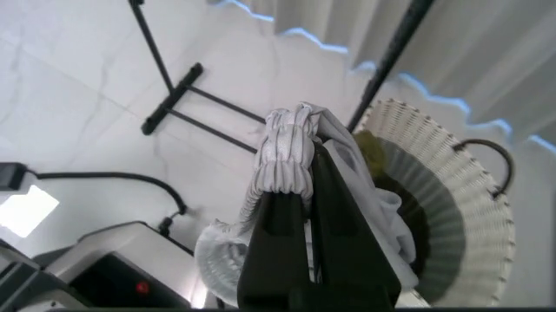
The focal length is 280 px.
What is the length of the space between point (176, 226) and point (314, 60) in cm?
98.3

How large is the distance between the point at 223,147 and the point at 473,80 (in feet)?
3.566

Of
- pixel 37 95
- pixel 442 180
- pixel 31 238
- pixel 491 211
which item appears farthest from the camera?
pixel 37 95

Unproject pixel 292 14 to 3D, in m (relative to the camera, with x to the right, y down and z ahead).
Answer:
(0.080, -0.683, 1.346)

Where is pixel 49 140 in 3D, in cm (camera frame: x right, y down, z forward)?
(-89.5, -5.9, 110.0)

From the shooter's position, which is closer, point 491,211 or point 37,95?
point 491,211

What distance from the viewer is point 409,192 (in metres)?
0.909

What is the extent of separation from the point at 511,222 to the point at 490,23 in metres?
0.747

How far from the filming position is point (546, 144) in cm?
120.4

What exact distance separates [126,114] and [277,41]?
0.797 m

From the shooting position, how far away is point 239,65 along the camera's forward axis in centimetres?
134.0

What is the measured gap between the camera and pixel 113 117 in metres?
1.179

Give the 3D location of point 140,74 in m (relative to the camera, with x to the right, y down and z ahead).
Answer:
(-0.622, -0.376, 1.284)

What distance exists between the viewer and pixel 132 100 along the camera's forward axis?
48.07 inches

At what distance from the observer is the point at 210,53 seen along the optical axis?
4.468ft

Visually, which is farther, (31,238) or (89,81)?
(89,81)

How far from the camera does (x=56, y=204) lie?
988 millimetres

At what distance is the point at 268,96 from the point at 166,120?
1.479 feet

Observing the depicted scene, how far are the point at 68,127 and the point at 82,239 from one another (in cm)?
64.2

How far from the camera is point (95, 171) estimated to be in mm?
1059

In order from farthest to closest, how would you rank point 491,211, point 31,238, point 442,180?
point 31,238 → point 442,180 → point 491,211

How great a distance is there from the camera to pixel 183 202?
1033mm
